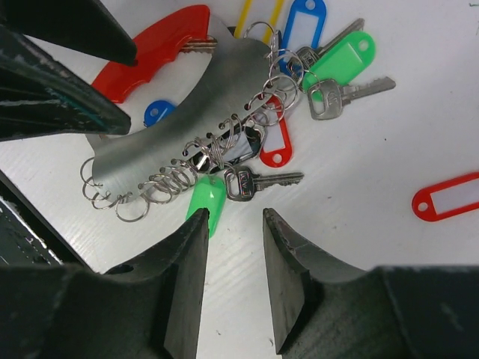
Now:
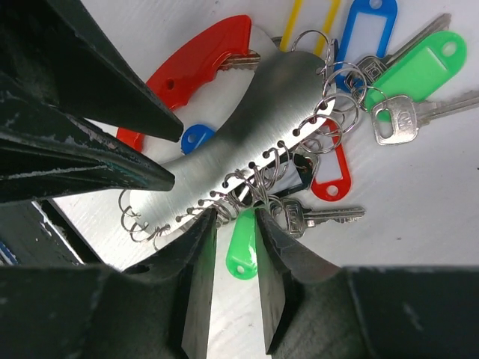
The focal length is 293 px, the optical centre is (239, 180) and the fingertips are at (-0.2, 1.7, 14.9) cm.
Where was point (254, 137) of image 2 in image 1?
[211, 110]
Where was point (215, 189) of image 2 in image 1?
[176, 157]
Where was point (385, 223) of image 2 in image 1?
[319, 185]
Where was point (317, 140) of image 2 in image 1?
[265, 114]
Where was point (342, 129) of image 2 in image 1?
[284, 105]
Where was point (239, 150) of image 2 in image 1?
[197, 122]
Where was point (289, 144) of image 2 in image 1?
[241, 117]
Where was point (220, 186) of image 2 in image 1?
[180, 154]
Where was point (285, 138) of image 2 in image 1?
[238, 112]
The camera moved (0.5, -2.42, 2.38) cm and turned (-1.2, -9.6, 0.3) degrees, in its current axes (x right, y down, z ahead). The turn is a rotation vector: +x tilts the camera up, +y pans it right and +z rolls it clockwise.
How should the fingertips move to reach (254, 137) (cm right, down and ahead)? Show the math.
Same point in image 1: (211, 110)
Lens distortion: small
Without the rotation = (211, 110) rotated by (1.2, 9.6, -0.3) degrees = (260, 104)
Disparity in y = 104 − 137 = -33 px
Pixels from centre = 104 − 180 = -76 px
Depth = (focal length × move down − pixels from centre × move ahead) / disparity = (293 × (-2.42) − (-76) × 2.38) / (-33) = (-709.06 − (-180.88)) / (-33) = -528.18 / (-33) = 16.0 cm
Right of the camera = (x − centre x) × depth / focal length = (254 − 239) × 16.0 / 293 = 0.8 cm
Down from the camera = (y − centre y) × depth / focal length = (137 − 180) × 16.0 / 293 = -2.3 cm
From the fingertips = (right, down, depth) − fingertips = (0.8, -2.3, 16.0) − (-0.2, 1.7, 14.9) = (1.0, -4.0, 1.1) cm
Would closing now pinch that exact spot? no
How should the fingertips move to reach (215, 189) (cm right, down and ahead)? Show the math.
Same point in image 1: (176, 157)
Lens distortion: small
Without the rotation = (176, 157) rotated by (1.2, 9.6, -0.3) degrees = (226, 152)
Disparity in y = 152 − 189 = -37 px
Pixels from centre = 152 − 180 = -28 px
Depth = (focal length × move down − pixels from centre × move ahead) / disparity = (293 × (-2.42) − (-28) × 2.38) / (-37) = (-709.06 − (-66.64)) / (-37) = -642.42 / (-37) = 17.4 cm
Right of the camera = (x − centre x) × depth / focal length = (215 − 239) × 17.4 / 293 = -1.4 cm
Down from the camera = (y − centre y) × depth / focal length = (189 − 180) × 17.4 / 293 = 0.5 cm
From the fingertips = (right, down, depth) − fingertips = (-1.4, 0.5, 17.4) − (-0.2, 1.7, 14.9) = (-1.2, -1.2, 2.5) cm
Would closing now pinch that exact spot? no
